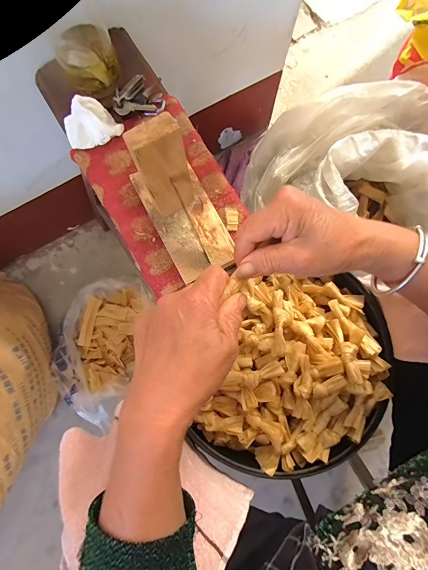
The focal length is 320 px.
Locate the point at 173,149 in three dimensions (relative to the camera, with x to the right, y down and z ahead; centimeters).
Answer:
(-3.5, -11.6, 27.0)

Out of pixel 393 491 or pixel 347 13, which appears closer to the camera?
pixel 393 491

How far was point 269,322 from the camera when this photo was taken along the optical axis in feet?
1.362

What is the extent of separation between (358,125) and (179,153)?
19.92 inches

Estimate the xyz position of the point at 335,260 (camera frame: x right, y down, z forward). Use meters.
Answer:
(0.089, -0.018, 0.231)

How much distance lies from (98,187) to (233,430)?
0.346 meters

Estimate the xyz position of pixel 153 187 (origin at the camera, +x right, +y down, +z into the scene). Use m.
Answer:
(-0.057, -0.092, 0.298)

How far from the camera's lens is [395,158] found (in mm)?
570

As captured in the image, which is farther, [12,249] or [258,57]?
[12,249]

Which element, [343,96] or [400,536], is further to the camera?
[343,96]

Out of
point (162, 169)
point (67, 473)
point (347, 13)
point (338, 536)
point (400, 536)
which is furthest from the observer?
point (347, 13)

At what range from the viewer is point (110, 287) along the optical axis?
0.709 meters

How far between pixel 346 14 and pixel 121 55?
940mm

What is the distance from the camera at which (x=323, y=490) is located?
2.442 feet

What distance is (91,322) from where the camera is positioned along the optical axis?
71.7 cm

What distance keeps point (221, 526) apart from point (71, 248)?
72.6 centimetres

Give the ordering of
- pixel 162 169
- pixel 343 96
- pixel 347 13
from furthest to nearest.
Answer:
pixel 347 13 → pixel 343 96 → pixel 162 169

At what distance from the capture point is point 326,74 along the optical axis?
95.4 cm

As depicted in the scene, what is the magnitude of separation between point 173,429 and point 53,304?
717 mm

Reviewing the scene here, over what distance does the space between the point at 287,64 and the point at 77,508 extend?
1165 millimetres

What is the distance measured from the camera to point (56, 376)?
2.225 feet

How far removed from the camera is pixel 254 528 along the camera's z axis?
14.74 inches

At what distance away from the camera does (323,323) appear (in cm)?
42.2
